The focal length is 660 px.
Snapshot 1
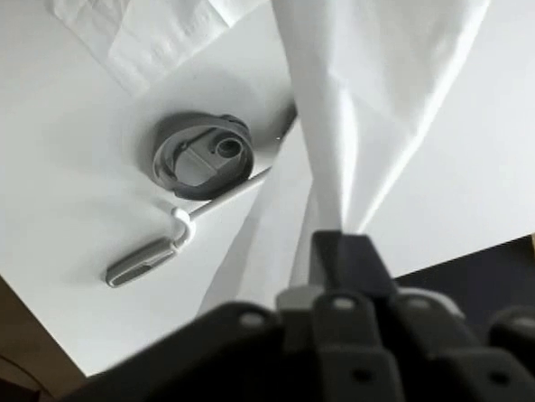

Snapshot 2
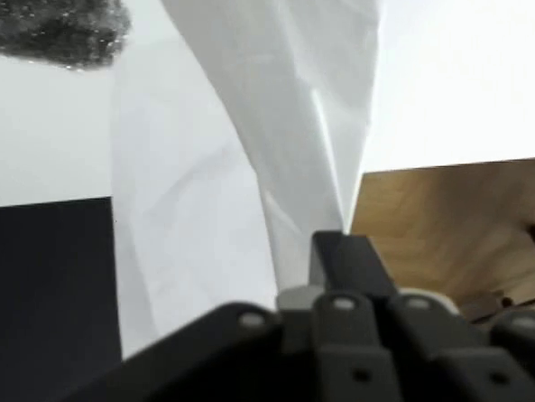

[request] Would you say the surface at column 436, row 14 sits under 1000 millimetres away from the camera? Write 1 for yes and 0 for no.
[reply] 1
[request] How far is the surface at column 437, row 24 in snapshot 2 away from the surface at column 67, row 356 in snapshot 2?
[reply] 459 millimetres
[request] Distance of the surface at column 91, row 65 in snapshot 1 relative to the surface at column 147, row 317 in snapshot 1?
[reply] 292 millimetres
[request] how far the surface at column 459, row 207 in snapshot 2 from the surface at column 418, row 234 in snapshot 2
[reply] 152 millimetres
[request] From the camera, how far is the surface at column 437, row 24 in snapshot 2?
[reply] 534 millimetres
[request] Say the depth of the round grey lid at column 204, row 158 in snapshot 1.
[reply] 566 millimetres
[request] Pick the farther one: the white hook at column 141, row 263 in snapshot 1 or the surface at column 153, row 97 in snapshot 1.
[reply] the white hook at column 141, row 263 in snapshot 1
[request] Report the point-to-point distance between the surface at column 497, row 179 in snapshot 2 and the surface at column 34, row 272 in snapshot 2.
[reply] 1597 millimetres
